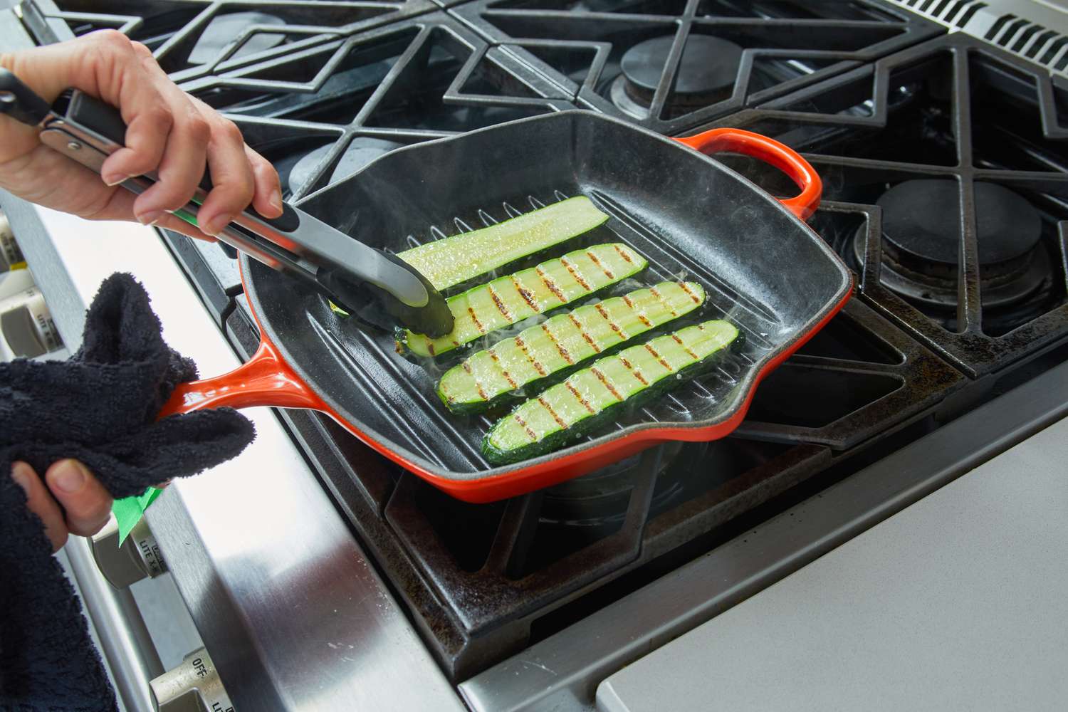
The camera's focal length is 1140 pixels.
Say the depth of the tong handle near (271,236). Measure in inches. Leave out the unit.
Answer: 23
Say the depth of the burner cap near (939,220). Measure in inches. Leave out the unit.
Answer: 28
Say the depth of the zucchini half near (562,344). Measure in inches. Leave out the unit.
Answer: 26
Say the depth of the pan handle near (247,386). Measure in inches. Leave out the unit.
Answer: 22
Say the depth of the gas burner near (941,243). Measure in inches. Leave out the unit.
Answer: 27
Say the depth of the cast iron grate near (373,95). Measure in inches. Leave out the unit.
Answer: 32
